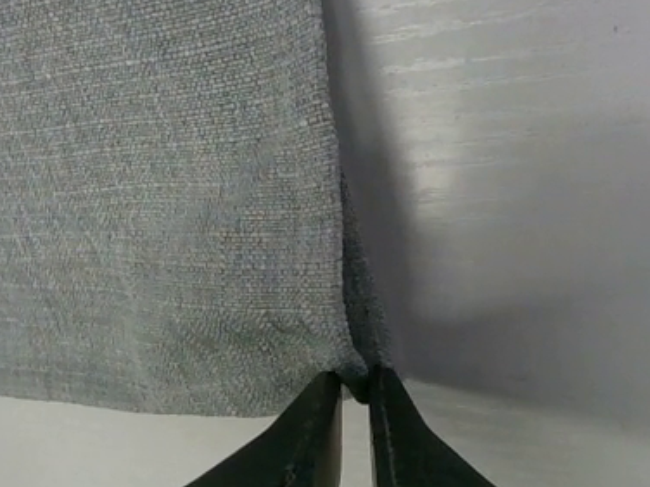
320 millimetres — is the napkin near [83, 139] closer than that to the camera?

Yes

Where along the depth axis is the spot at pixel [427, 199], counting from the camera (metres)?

About 0.129 metres.

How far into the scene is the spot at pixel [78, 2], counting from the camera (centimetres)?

The depth is 13.7 centimetres.

